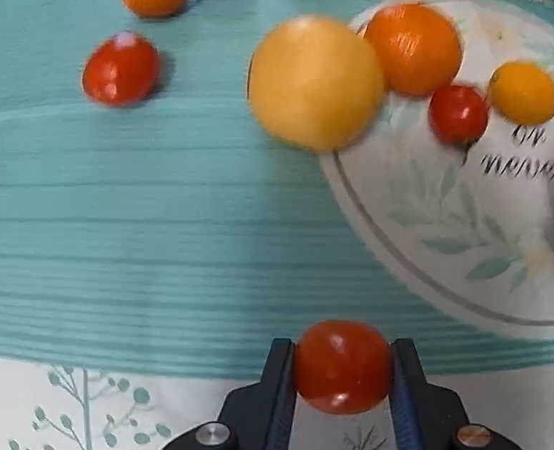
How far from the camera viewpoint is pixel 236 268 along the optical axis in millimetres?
166

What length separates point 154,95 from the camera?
7.66 inches

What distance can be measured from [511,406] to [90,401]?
16.4 cm

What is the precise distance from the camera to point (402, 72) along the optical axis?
0.17m

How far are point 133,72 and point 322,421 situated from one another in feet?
0.52

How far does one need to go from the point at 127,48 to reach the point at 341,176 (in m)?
0.11

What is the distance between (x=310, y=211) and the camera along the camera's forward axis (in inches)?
6.84

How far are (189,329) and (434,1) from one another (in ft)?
0.72

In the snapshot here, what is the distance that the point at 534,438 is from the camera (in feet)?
0.46

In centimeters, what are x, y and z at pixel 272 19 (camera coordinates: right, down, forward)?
(-0.5, -10.8, 21.3)

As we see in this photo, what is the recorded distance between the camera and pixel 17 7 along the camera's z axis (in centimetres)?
22.6

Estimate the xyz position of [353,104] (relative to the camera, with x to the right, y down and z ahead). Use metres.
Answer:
(0.027, -0.044, 0.152)

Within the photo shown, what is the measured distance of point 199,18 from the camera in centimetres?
21.3

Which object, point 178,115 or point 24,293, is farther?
point 178,115

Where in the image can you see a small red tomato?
(343, 374)

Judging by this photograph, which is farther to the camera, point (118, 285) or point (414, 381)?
point (118, 285)

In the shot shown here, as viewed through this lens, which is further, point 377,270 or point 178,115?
point 178,115

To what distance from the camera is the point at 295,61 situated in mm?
146
